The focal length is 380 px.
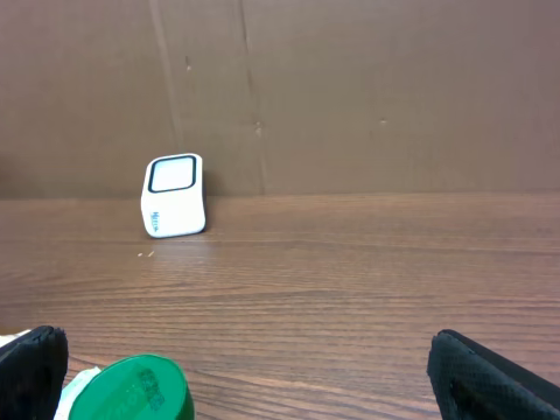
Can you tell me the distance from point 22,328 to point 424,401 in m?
0.398

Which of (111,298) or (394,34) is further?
(394,34)

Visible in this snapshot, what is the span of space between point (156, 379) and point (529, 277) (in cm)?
37.2

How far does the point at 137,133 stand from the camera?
0.657 meters

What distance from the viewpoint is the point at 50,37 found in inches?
24.21

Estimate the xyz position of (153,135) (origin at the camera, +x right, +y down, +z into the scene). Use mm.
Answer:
(-224, -131, 652)

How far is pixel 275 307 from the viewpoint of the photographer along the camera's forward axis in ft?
1.280

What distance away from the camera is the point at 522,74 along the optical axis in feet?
1.669

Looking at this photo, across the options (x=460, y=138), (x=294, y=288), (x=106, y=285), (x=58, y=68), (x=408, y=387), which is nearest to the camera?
(x=408, y=387)

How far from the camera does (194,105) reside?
61.1 cm

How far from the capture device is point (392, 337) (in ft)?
1.121

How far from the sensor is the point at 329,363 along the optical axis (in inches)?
12.63

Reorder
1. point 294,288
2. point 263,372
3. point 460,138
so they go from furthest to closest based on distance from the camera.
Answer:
1. point 460,138
2. point 294,288
3. point 263,372

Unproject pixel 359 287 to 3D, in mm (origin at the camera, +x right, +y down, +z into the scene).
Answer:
(83, 82, 407)

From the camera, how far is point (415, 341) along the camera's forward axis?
0.336 m

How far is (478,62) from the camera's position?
0.512m

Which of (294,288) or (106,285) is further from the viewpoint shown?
(106,285)

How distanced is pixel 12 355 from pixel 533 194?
0.644m

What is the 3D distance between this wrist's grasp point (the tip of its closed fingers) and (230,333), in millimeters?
281

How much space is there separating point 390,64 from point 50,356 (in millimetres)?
545

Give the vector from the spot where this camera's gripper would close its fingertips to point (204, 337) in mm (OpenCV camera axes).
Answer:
(-65, 88, 263)

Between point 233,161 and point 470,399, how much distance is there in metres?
0.585

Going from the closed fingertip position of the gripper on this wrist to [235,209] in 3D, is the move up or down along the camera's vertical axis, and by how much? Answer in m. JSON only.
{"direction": "up", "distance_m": 0.035}

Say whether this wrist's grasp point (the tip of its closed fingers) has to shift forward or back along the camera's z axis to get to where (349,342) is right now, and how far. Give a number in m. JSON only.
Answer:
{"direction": "forward", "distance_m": 0.245}

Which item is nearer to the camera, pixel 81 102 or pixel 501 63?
pixel 501 63

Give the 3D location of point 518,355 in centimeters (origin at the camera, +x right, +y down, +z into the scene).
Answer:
(18.9, 11.6, 31.5)

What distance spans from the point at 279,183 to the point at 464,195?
282 millimetres
